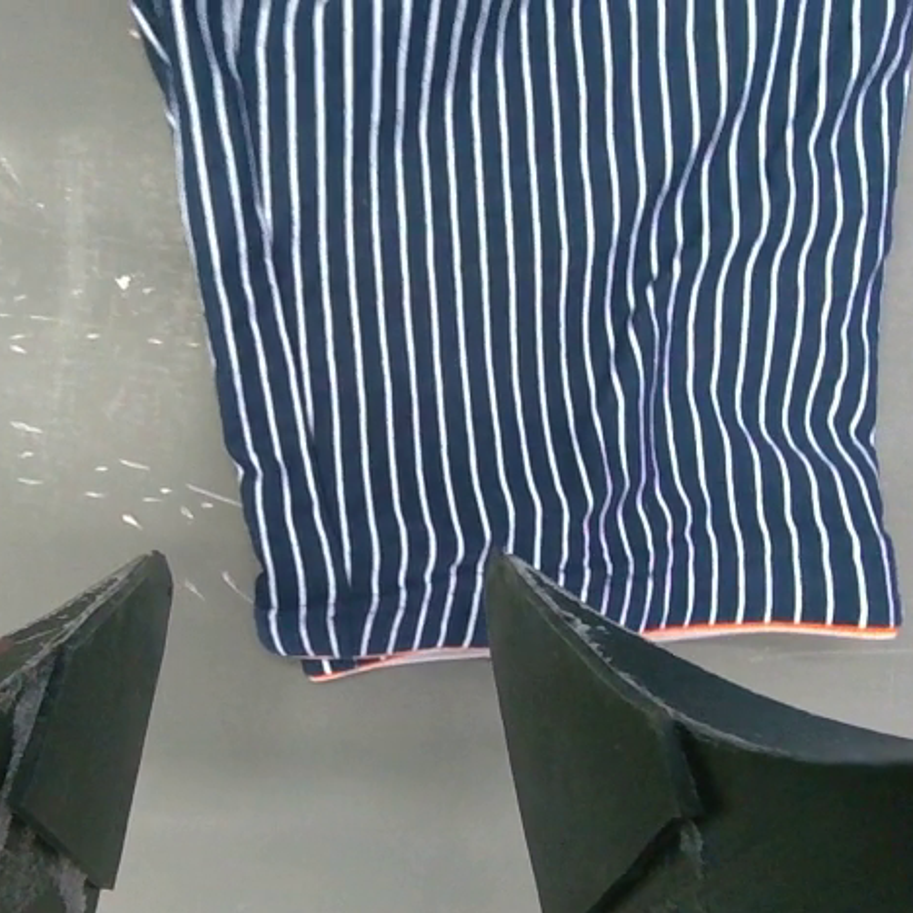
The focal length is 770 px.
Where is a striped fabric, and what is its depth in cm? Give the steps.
Pixel: (543, 258)
Edges: (211, 338), (876, 338)
Span in the image = 876 - 211 = 665 px
Physical span ≈ 16.6 cm
Depth = focal length × physical span / span in the image = 770 × 16.6 / 665 = 19.2 cm
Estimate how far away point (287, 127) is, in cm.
16.8
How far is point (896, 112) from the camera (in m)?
0.178
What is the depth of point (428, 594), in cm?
18.5
